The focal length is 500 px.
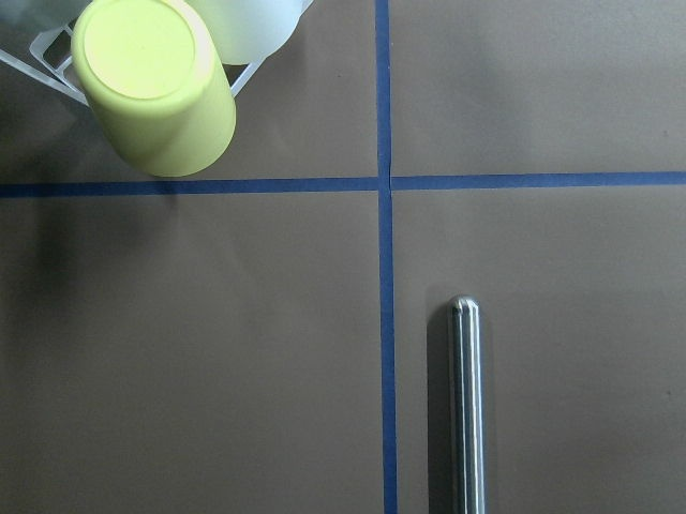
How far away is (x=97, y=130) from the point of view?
0.36 metres

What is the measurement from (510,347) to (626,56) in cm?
22.7

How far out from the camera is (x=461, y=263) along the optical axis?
1.185 ft

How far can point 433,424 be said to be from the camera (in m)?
0.36

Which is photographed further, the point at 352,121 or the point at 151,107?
the point at 352,121

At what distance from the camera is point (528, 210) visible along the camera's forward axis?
0.36m

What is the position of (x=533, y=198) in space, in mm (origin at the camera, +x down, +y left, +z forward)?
(-44, -137, 361)

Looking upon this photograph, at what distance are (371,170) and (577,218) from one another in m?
0.15

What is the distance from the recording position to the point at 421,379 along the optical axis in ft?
1.19

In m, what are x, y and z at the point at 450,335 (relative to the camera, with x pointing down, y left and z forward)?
(0.054, -0.076, 0.355)

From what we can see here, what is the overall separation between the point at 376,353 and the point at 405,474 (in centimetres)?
9.1

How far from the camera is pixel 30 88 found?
0.36m

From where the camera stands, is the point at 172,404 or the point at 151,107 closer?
the point at 151,107

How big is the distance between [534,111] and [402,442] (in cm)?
25.8

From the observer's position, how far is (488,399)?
36.3 centimetres

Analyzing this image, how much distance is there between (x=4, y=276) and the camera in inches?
14.08

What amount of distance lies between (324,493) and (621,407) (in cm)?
22.6

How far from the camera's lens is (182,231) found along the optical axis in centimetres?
35.9

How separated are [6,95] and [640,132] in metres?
0.46

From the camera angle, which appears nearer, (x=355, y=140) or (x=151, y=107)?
(x=151, y=107)

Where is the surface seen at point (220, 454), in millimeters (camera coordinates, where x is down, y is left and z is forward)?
(141, 90, 362)
